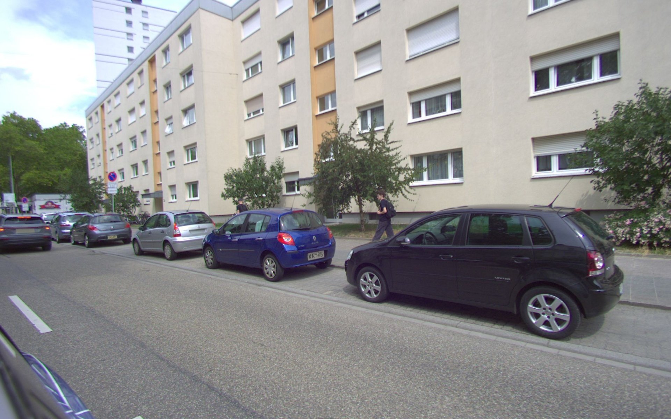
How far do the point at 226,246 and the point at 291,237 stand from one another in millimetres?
2023

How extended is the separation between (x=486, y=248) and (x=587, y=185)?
9.40m

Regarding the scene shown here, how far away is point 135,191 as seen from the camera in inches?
1416

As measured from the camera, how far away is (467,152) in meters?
13.8

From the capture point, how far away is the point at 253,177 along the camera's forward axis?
21094 millimetres

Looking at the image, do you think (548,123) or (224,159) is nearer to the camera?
(548,123)

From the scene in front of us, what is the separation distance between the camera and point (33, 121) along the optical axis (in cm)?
6503

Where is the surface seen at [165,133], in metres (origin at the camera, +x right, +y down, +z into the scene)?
(-13.86, -6.13, 29.40)

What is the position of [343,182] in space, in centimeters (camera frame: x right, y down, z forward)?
(54, -105, 1460)

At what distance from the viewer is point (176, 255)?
35.0ft

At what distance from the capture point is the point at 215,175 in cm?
2484

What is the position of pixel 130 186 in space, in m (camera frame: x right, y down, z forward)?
(-21.31, -2.30, 37.16)

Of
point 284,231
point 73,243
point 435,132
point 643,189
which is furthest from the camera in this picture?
point 73,243

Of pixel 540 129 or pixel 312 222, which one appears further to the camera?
pixel 540 129

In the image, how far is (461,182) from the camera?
46.1 feet

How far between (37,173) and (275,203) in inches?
2384

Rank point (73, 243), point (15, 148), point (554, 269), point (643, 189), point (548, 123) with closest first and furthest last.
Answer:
point (554, 269), point (643, 189), point (548, 123), point (73, 243), point (15, 148)

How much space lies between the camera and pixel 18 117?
6178cm

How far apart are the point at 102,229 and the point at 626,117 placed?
18.9 m

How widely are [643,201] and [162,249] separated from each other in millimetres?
13801

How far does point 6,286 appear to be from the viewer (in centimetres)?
732

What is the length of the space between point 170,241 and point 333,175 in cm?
585

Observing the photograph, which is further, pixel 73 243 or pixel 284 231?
pixel 73 243
